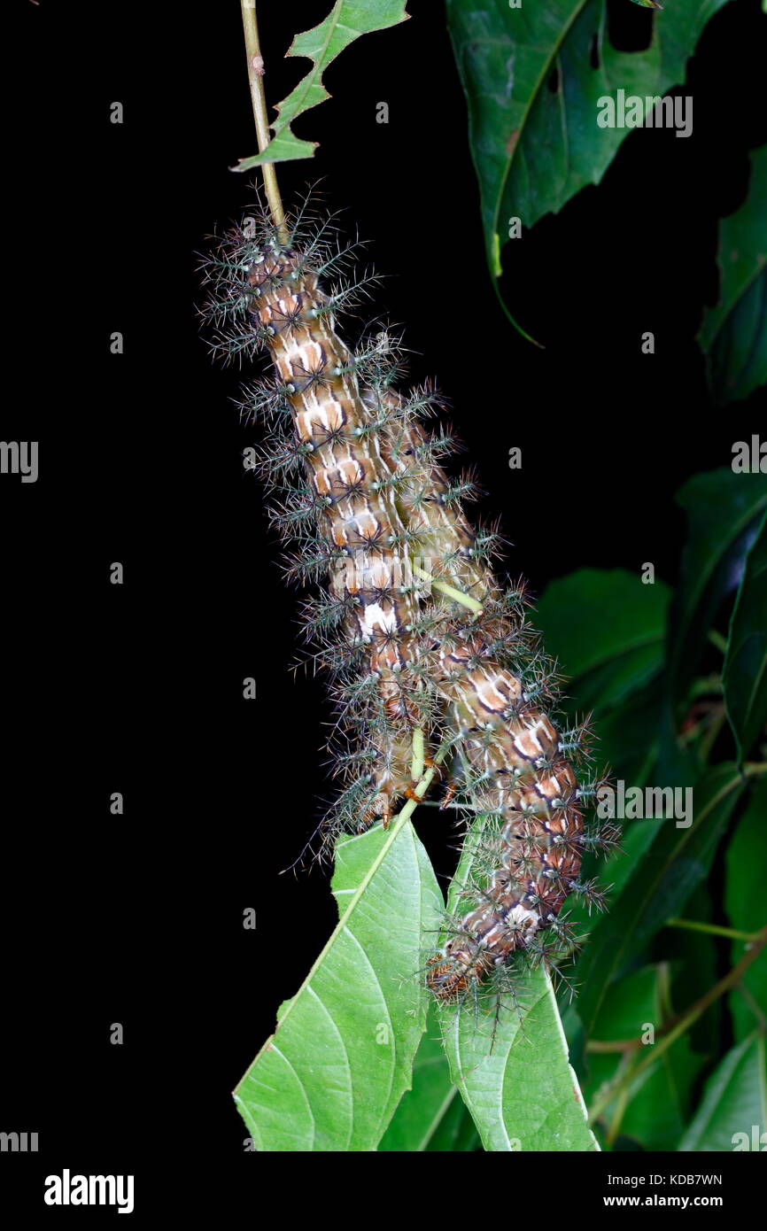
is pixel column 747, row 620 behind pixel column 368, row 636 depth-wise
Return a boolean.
true
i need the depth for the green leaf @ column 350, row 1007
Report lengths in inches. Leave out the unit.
7.6
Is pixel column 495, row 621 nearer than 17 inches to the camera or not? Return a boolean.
true
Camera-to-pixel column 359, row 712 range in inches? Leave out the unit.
7.7
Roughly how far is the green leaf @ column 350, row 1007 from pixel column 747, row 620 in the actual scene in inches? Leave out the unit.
2.8
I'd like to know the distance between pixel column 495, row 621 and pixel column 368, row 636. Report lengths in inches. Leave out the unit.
0.5
